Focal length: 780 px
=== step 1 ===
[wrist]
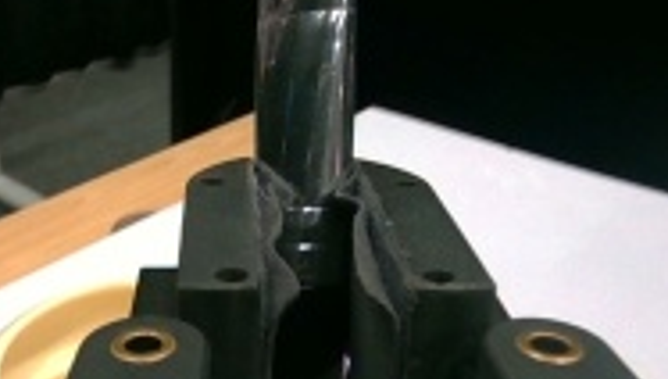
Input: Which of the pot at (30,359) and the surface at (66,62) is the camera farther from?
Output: The surface at (66,62).
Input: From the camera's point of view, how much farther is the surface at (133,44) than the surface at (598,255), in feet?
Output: Around 7.4 ft.
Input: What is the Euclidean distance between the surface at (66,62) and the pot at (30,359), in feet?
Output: Around 8.1 ft.
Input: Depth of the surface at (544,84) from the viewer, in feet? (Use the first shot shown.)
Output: Around 2.6 ft.
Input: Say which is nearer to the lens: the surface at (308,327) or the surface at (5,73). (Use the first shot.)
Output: The surface at (308,327).
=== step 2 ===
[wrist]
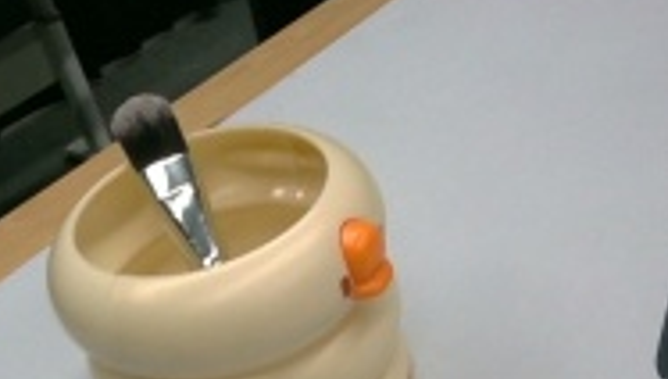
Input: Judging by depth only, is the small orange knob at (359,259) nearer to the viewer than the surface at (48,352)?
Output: Yes.
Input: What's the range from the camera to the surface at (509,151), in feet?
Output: Around 1.3 ft.
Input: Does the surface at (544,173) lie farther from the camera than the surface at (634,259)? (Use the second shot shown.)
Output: Yes.
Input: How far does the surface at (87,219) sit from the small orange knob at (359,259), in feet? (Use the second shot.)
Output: Around 0.3 ft.
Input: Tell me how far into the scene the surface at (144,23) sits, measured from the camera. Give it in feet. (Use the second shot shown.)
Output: Around 8.5 ft.
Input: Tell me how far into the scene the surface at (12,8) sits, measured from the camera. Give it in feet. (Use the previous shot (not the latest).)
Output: Around 7.6 ft.
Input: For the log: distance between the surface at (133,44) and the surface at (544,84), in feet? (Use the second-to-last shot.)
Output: Around 7.2 ft.
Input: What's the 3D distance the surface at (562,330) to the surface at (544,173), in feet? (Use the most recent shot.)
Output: Around 0.4 ft.
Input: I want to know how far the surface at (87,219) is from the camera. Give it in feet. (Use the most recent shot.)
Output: Around 0.8 ft.
